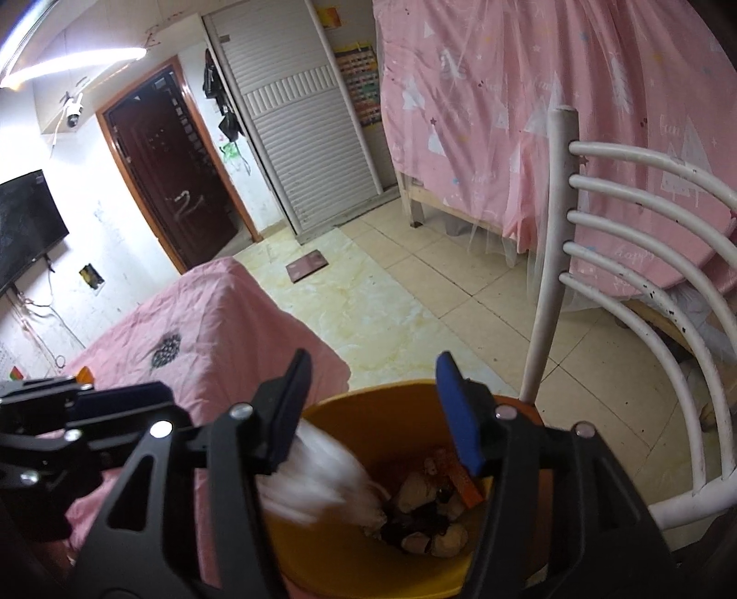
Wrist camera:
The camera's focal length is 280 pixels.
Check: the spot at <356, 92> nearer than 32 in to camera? no
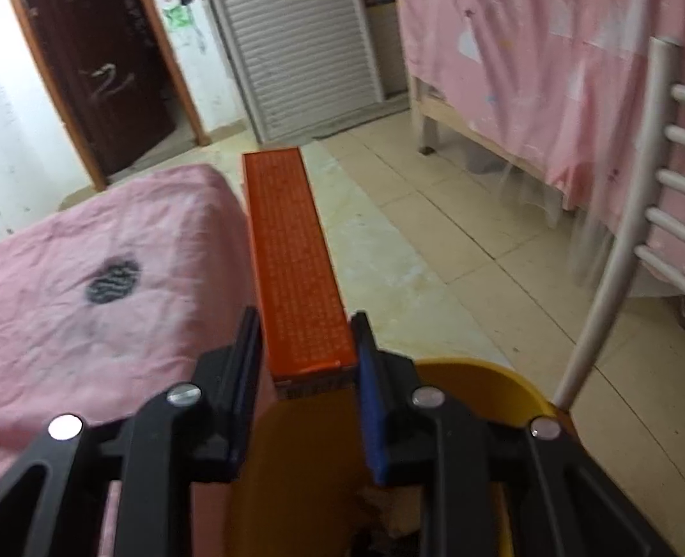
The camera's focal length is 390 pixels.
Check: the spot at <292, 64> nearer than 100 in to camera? yes
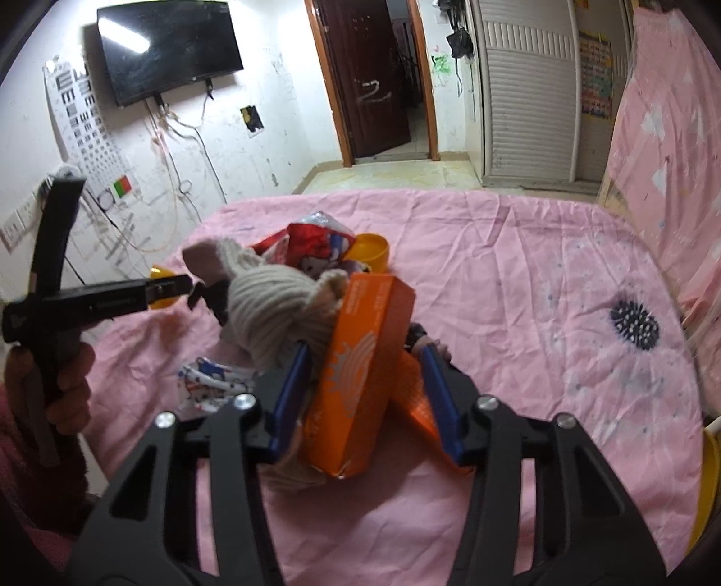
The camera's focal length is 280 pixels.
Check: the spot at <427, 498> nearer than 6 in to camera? yes
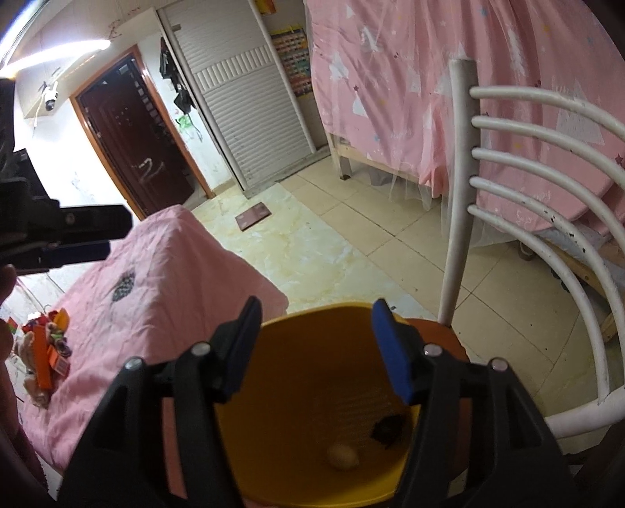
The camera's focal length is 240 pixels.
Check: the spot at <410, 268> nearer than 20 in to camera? no
